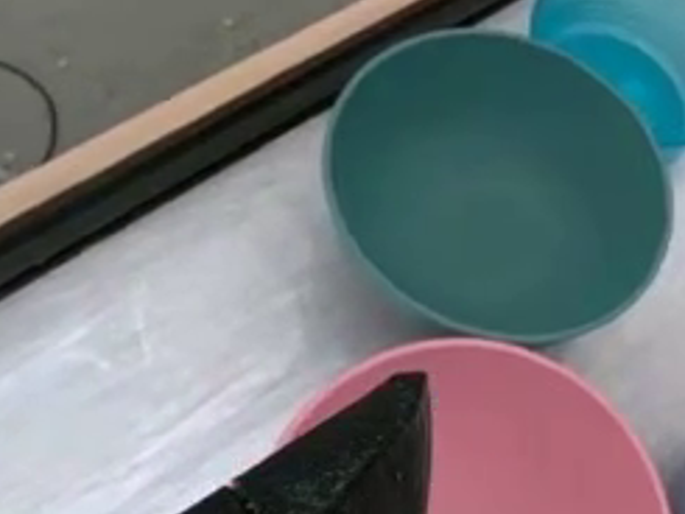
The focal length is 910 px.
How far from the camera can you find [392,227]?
0.416 metres

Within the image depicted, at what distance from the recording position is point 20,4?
52.44 inches

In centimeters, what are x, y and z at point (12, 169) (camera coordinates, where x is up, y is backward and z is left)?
(10.8, -121.3, 39.2)

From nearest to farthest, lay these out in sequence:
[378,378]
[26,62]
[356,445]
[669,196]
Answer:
[356,445]
[378,378]
[669,196]
[26,62]

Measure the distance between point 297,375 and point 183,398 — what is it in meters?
0.048

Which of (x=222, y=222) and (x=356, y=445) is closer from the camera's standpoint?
(x=356, y=445)

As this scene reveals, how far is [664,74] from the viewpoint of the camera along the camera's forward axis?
48.2 cm

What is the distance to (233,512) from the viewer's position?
72mm

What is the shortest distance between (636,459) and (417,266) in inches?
5.33

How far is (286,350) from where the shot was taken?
415mm

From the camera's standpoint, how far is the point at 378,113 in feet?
1.340

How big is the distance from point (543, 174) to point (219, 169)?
154 millimetres

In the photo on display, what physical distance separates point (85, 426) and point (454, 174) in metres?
0.192

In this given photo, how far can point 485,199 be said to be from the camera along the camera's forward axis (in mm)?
433

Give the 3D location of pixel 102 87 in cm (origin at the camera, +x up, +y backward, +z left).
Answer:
(22.4, -128.6, 30.7)

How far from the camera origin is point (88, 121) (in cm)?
126.0

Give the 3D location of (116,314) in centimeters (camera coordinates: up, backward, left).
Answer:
(-2.4, -41.5, 9.3)

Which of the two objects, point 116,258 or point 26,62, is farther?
point 26,62

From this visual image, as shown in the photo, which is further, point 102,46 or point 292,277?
point 102,46

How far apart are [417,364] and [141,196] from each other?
0.159m

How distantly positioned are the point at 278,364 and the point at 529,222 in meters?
0.134

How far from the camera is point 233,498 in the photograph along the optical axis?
7.5 cm

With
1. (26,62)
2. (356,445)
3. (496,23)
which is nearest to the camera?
(356,445)
